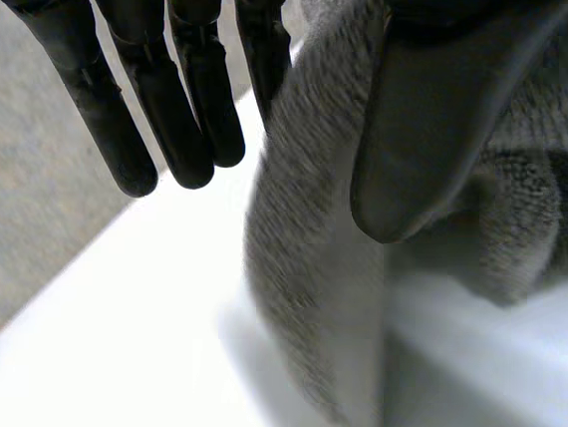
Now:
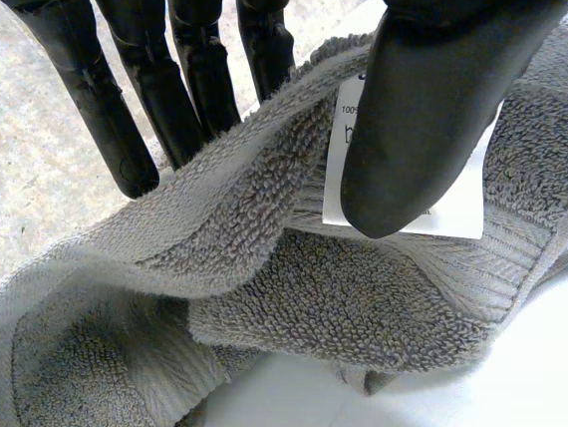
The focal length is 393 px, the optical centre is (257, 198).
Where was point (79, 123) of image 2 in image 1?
hidden
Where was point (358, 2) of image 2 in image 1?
out of view
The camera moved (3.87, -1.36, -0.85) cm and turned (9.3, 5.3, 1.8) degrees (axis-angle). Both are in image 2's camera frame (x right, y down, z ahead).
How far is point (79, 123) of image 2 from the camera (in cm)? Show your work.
Match in image 1: hidden, so can't triangulate
Depth ≈ 60.6 cm
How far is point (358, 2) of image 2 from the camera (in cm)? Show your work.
Match in image 1: out of view, so can't triangulate
Depth ≈ 91.9 cm
